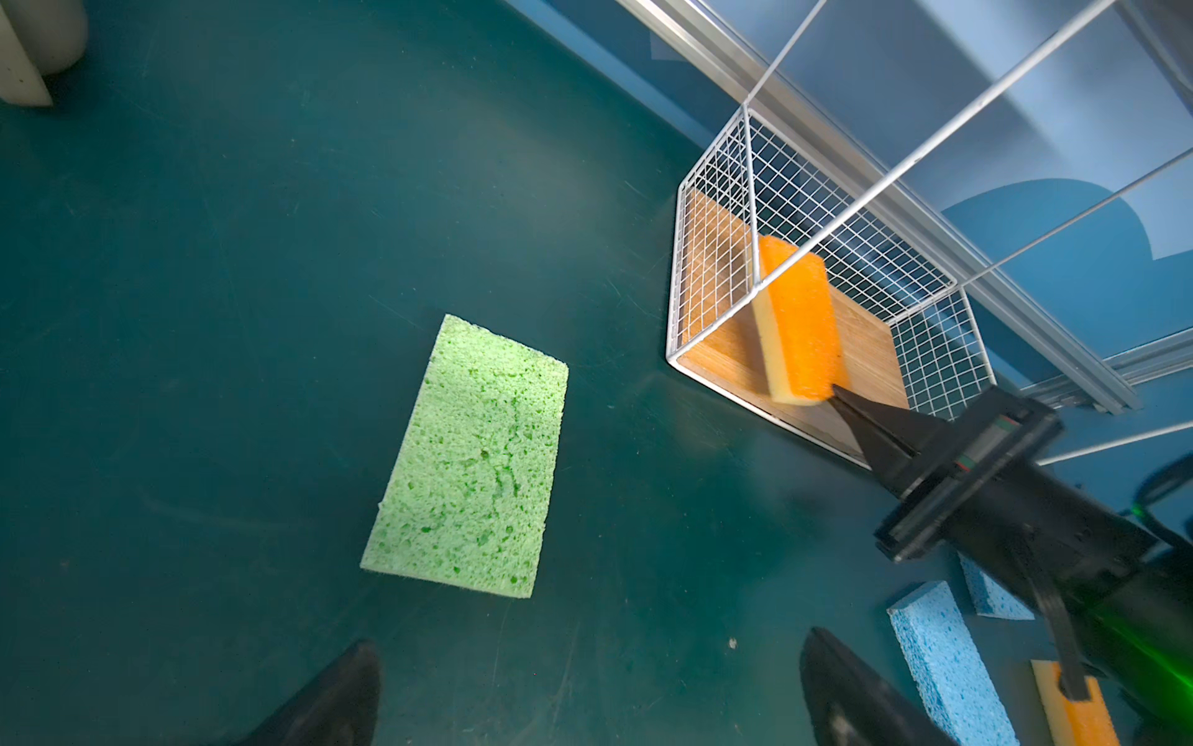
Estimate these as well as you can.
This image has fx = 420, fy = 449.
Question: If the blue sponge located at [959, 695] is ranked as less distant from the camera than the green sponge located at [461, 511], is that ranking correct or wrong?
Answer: Wrong

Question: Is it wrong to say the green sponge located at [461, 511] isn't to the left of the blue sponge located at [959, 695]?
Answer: Yes

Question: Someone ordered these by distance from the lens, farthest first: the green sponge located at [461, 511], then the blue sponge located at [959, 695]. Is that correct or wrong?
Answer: Wrong

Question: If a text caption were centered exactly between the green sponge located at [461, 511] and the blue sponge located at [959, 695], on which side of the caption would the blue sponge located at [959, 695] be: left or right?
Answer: Right

